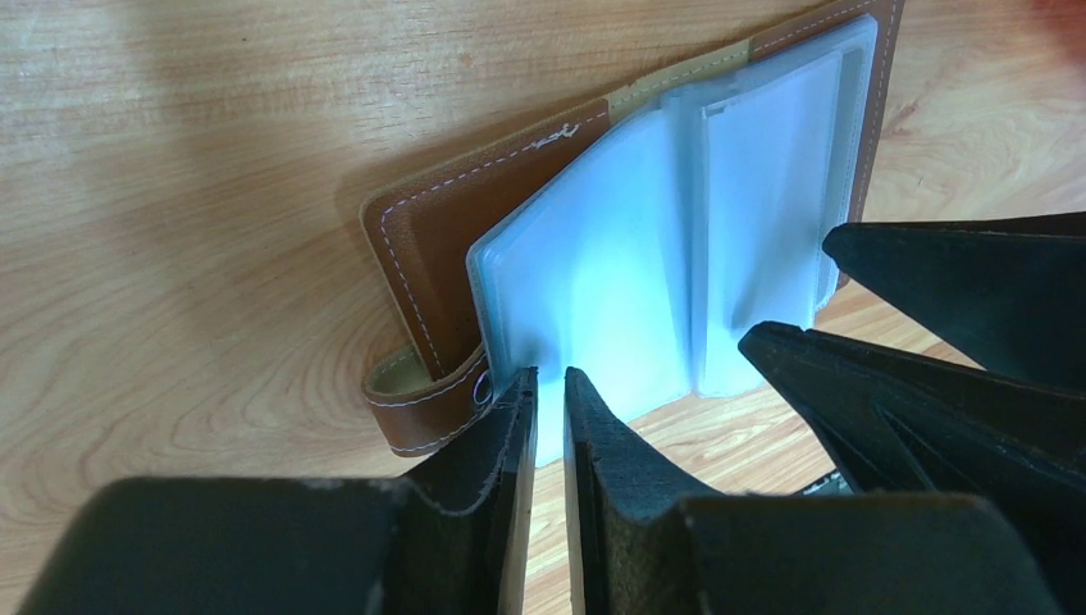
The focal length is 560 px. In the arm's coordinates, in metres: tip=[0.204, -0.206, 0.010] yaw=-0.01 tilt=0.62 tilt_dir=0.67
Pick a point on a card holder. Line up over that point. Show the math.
Card holder: at (428, 217)
Where the gripper would land: (534, 363)
Error right in the image ~ -0.027 m
Error up in the image ~ 0.049 m
Image right, in the arm's axes = (cos(yaw), sin(yaw)) = (cos(-0.01), sin(-0.01)) = (1.000, -0.010)
Image up, in the arm's axes = (-sin(yaw), cos(yaw)) = (0.010, 1.000)
Move = error right * image right + error up * image up = -0.027 * (1.000, -0.010) + 0.049 * (0.010, 1.000) = (-0.027, 0.049) m
Goal = tip + move = (0.204, -0.206) + (-0.027, 0.049) = (0.177, -0.157) m
Length of the move = sqrt((-0.027)**2 + 0.049**2) = 0.056 m
Lined up to begin with (within 0.02 m)? 0.056 >= 0.02, so no
